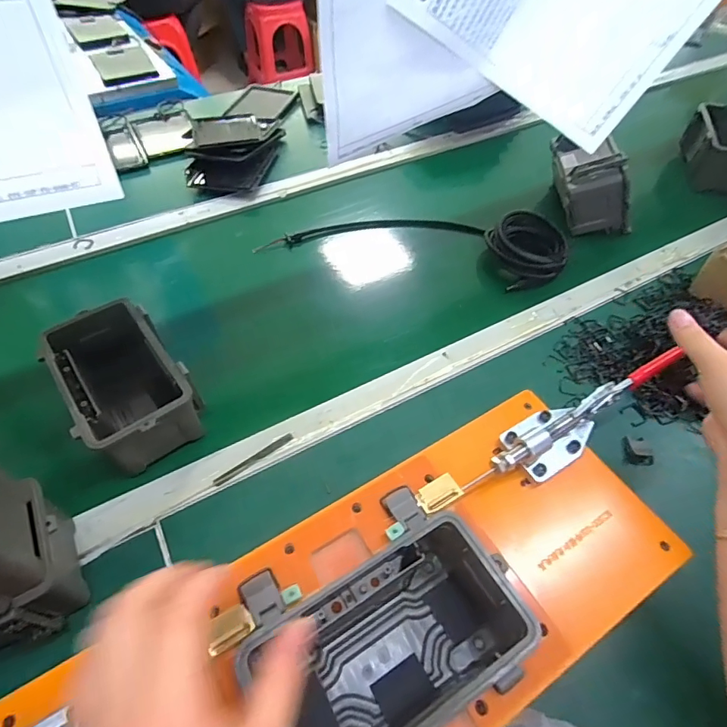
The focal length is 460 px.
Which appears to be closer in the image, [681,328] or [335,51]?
[335,51]

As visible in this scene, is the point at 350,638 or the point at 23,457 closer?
the point at 350,638

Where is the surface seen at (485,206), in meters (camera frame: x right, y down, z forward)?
(0.274, -0.355, 1.038)

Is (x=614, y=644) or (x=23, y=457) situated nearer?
(x=614, y=644)

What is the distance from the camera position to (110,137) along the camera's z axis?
2.893ft

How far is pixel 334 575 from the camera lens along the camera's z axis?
12.39 inches

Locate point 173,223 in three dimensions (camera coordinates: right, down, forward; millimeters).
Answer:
(-301, -222, 727)

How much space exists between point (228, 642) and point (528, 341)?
456 millimetres

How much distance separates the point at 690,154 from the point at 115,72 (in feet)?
3.871

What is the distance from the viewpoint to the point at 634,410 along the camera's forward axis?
51.7cm

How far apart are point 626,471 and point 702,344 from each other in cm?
18.8

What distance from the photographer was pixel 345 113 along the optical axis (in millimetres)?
294

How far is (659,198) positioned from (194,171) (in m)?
0.854

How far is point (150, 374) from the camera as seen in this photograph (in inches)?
21.08

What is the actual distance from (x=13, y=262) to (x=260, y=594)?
63.2cm

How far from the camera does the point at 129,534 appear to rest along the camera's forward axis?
0.427m

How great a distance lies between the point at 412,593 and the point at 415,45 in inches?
15.27

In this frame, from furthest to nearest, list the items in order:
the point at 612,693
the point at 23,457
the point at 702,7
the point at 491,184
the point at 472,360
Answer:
1. the point at 491,184
2. the point at 23,457
3. the point at 472,360
4. the point at 612,693
5. the point at 702,7

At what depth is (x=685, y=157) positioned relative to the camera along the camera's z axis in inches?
32.40

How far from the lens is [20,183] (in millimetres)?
233

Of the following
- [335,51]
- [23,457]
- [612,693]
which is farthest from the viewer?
[23,457]

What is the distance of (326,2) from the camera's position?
23.6cm

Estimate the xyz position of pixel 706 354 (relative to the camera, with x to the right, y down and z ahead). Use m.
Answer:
(0.258, -0.007, 0.347)
